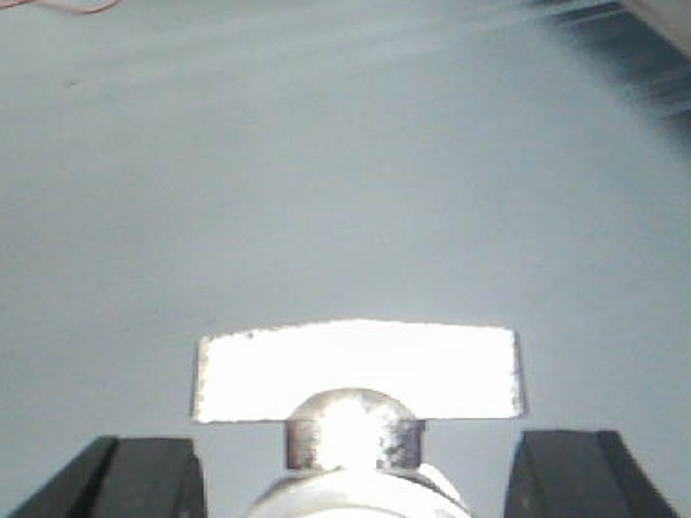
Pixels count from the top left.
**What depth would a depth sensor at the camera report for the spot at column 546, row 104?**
2.21 m

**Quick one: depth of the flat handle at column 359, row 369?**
0.14 m

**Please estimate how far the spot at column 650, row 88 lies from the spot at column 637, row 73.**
0.08 m

